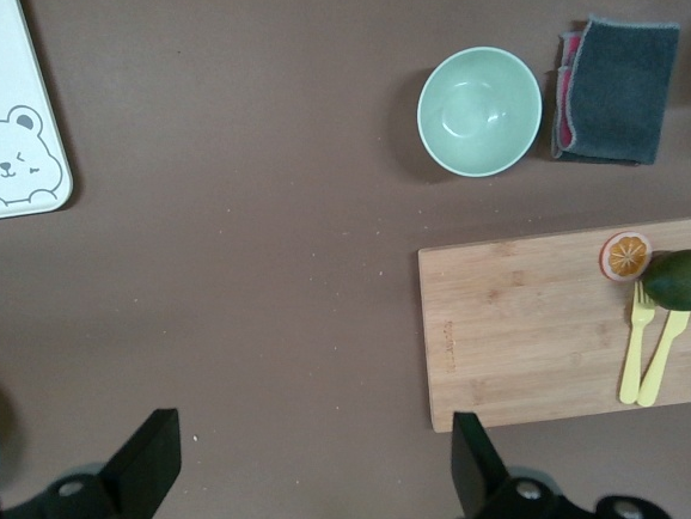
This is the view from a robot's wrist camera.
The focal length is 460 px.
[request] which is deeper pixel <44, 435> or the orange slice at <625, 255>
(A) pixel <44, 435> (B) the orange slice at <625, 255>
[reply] (A)
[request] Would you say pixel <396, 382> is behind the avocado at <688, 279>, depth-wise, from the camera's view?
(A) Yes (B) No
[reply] (A)
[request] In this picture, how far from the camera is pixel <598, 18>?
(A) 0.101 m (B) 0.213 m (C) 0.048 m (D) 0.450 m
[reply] (D)
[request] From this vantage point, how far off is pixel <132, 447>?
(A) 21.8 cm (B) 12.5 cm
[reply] (B)
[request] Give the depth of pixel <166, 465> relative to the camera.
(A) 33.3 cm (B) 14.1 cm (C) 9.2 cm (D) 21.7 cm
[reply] (B)
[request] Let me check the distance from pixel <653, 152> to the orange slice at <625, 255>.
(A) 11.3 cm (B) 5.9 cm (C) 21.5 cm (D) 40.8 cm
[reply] (A)
